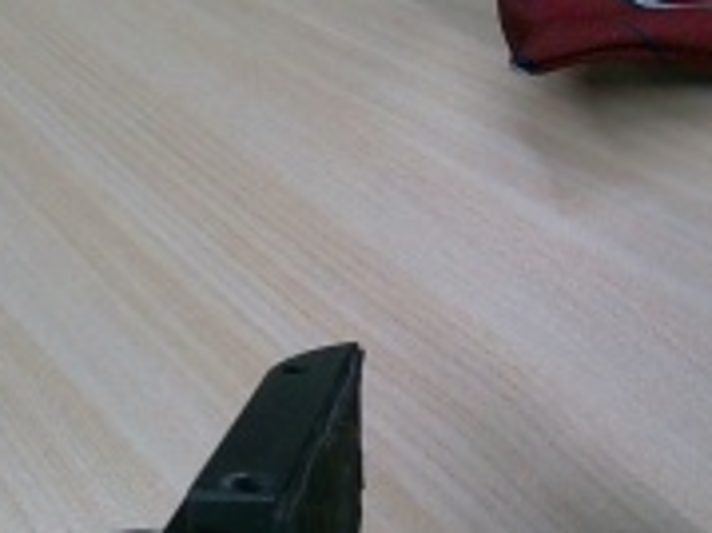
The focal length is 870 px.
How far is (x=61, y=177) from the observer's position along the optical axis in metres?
0.210

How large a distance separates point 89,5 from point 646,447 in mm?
184

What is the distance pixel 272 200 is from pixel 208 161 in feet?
0.069

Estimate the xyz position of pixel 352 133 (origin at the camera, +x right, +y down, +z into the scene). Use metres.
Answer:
(0.000, -0.028, 0.188)

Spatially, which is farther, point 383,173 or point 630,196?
point 383,173

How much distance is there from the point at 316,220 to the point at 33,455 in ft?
0.233

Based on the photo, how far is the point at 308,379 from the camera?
0.093 m

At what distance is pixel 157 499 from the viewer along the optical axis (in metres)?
0.158

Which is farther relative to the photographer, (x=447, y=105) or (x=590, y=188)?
(x=447, y=105)

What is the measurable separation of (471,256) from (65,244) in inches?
3.62

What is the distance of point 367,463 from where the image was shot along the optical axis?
0.148 metres

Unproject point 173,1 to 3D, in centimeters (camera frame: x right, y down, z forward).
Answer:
(-4.4, -6.6, 23.0)

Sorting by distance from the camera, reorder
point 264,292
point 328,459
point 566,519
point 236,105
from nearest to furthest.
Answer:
point 328,459 → point 566,519 → point 264,292 → point 236,105

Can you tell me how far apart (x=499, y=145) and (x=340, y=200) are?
34mm

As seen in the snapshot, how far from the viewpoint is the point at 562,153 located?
16.7cm

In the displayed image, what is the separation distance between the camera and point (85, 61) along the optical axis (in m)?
0.230

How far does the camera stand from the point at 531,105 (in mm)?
176

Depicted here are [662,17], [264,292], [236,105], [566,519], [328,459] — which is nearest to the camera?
[328,459]

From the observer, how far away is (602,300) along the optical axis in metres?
0.148

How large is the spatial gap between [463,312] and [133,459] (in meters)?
0.067

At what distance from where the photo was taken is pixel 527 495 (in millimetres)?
135

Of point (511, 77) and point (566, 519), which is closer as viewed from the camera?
point (566, 519)

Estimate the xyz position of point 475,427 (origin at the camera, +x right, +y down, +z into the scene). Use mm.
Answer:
(21, 27, 144)
